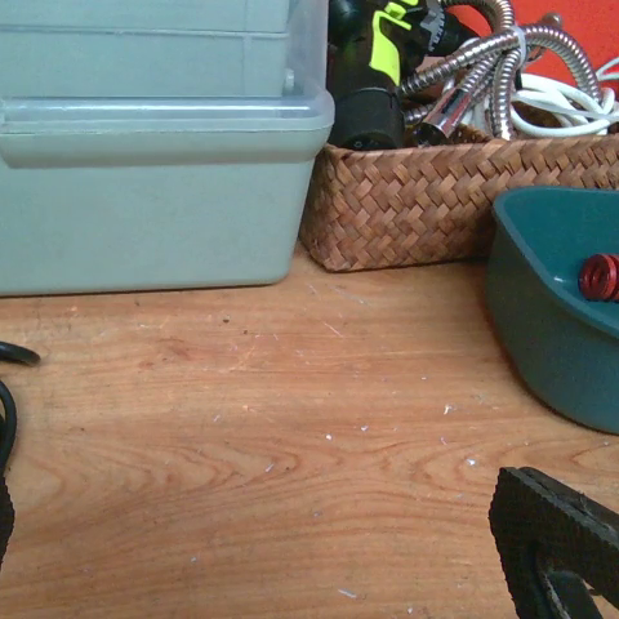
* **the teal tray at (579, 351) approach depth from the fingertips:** 0.12 metres
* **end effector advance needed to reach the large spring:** 0.22 metres
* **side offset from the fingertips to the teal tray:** 0.14 metres to the right
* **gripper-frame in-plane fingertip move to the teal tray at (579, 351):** 0.14 metres to the right / 0.04 metres down
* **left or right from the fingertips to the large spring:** Right
